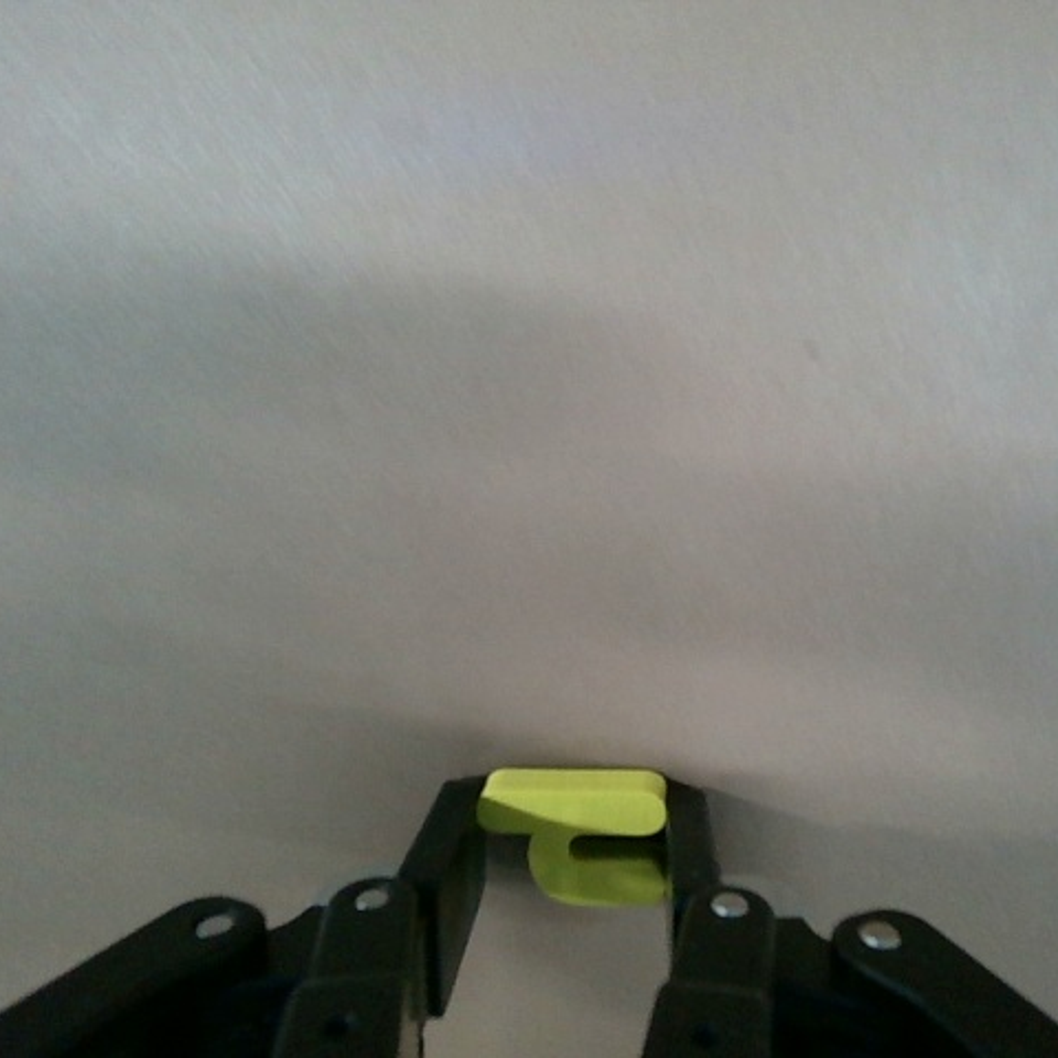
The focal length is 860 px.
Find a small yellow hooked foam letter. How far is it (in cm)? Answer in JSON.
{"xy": [578, 829], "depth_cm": 14.6}
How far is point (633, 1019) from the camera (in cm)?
16.7
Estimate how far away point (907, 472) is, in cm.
14.1
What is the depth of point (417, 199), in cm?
13.6
